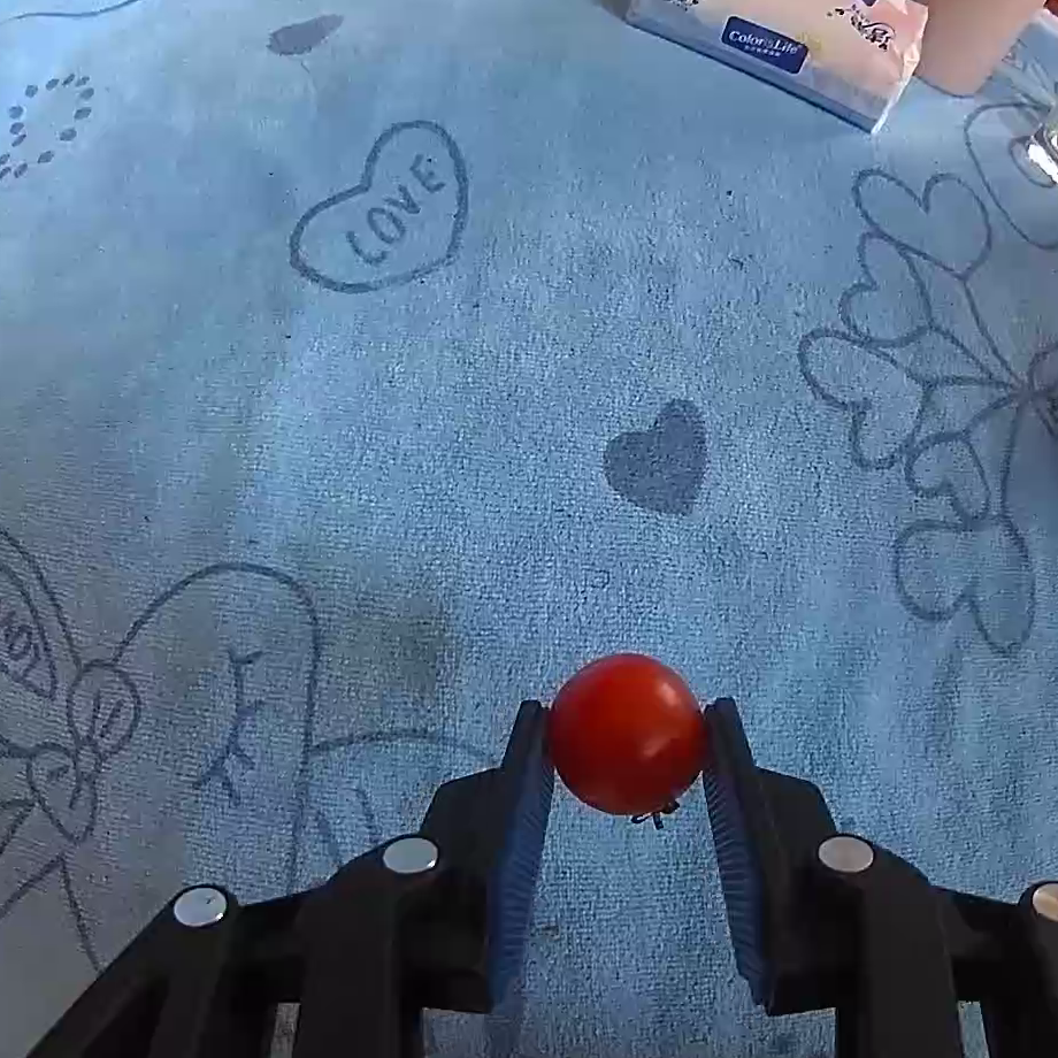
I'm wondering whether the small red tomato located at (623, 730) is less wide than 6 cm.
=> Yes
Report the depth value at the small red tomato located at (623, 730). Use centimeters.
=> 10.3 cm
